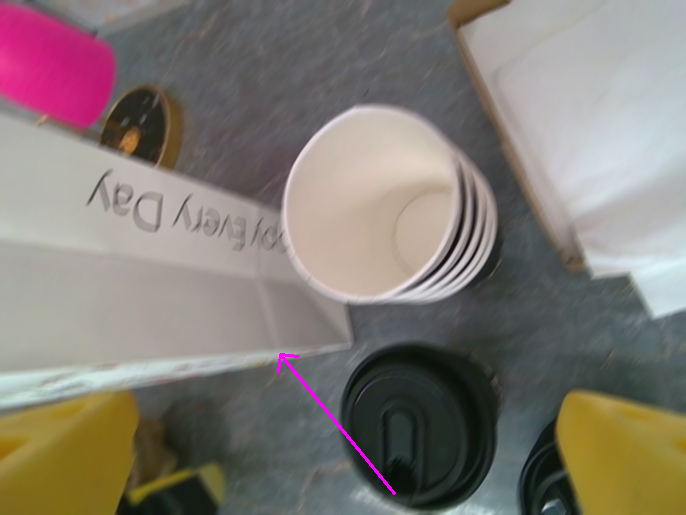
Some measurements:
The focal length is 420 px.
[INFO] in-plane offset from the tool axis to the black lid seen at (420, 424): 4 cm right / 10 cm down
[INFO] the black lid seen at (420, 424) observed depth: 22 cm
